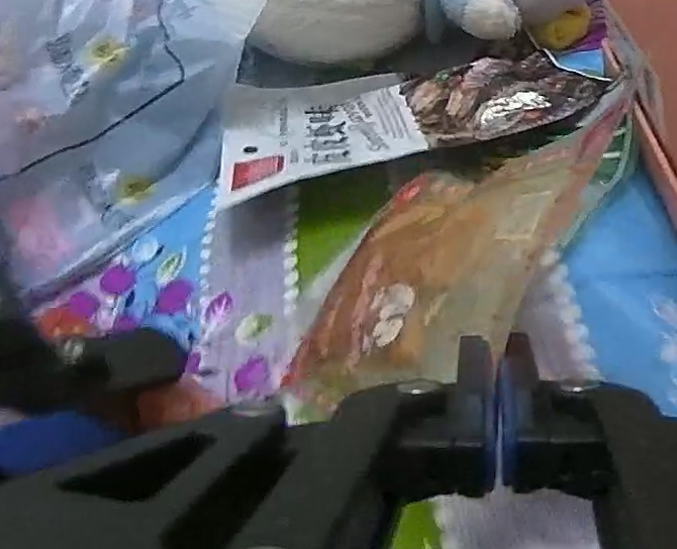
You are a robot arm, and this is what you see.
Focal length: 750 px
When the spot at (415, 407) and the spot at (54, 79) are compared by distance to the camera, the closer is the spot at (415, 407).
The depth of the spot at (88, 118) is 16 in.
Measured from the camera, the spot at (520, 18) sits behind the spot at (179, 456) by 12 in.
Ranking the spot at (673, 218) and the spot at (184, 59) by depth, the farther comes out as the spot at (184, 59).
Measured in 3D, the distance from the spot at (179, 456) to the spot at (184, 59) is 14 in.
